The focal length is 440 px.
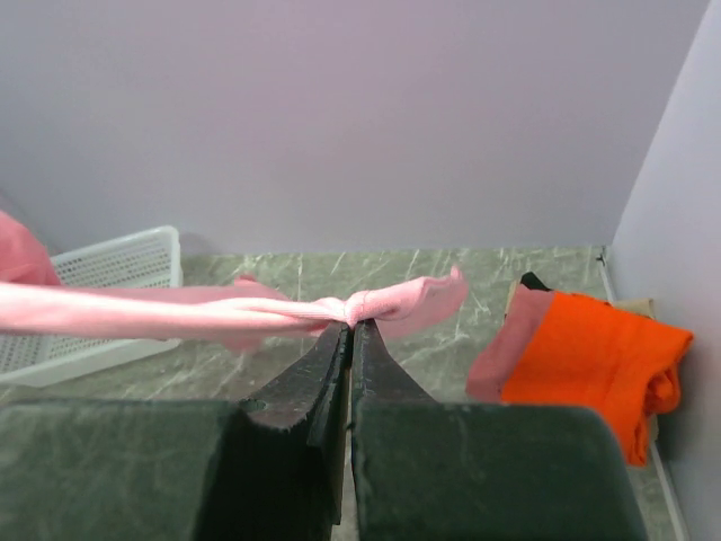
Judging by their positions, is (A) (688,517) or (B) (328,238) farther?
(B) (328,238)

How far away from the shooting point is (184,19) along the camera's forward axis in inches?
22.91

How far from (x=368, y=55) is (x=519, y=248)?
45.7 cm

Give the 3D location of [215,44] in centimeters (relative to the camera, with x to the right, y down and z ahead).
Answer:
(-21.1, -30.8, 60.4)

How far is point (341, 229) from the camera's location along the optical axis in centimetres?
86.4

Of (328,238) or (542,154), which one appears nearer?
(542,154)

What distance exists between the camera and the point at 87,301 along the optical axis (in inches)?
6.01

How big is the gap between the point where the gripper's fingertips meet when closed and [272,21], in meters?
0.557

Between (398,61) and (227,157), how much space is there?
33.6 centimetres

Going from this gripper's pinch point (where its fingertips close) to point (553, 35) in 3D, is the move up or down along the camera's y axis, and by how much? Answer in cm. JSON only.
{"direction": "up", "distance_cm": 31.2}

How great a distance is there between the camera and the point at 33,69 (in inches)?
26.09

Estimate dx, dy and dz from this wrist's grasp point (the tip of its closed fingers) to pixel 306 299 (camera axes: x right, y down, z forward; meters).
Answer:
(-0.113, 0.040, 0.695)

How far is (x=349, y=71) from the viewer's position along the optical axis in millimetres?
616

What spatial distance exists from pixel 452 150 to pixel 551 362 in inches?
13.81

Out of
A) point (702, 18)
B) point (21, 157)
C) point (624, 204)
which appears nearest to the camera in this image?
point (702, 18)

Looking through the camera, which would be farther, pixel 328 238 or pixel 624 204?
pixel 328 238

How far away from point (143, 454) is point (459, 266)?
2.730 ft

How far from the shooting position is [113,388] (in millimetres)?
783

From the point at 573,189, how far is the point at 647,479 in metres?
0.440

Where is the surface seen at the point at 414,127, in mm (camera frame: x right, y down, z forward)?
(68, -215, 677)

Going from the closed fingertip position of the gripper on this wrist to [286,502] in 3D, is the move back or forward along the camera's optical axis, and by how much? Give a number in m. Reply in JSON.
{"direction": "back", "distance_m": 0.095}

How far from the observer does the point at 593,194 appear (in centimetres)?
74.1

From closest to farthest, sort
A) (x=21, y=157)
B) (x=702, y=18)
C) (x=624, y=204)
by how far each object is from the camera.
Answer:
1. (x=702, y=18)
2. (x=624, y=204)
3. (x=21, y=157)

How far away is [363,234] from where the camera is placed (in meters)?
0.873

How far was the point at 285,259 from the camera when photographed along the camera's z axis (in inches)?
36.10

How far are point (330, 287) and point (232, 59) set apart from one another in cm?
42.4

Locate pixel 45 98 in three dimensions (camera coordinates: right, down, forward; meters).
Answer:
(-0.519, -0.272, 0.701)
